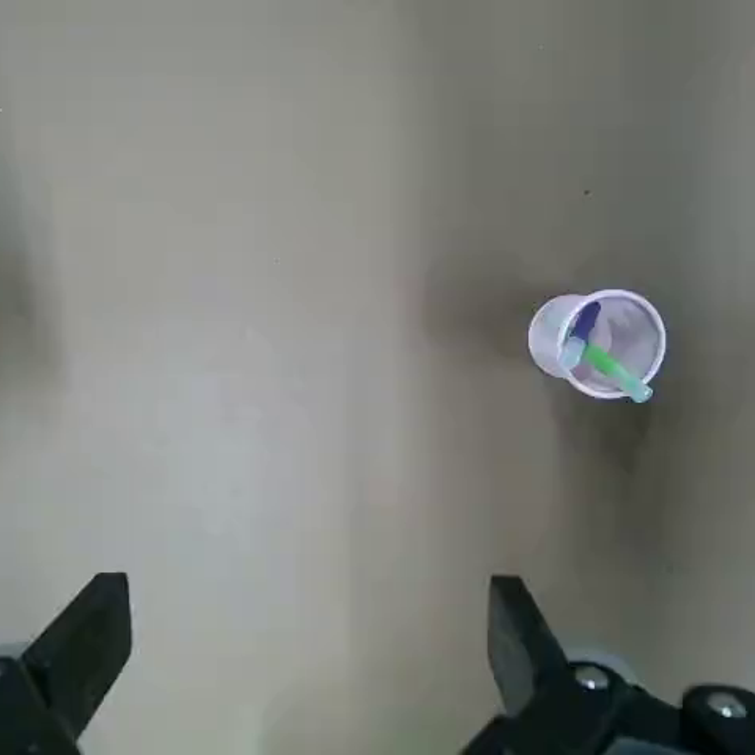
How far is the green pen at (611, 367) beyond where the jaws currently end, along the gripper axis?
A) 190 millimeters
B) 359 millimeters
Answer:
B
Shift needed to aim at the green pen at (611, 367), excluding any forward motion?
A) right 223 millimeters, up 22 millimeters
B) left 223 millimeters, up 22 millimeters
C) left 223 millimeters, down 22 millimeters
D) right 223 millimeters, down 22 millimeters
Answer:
A
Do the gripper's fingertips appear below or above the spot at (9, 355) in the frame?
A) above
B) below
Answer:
B
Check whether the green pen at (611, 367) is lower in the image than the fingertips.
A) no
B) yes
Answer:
A
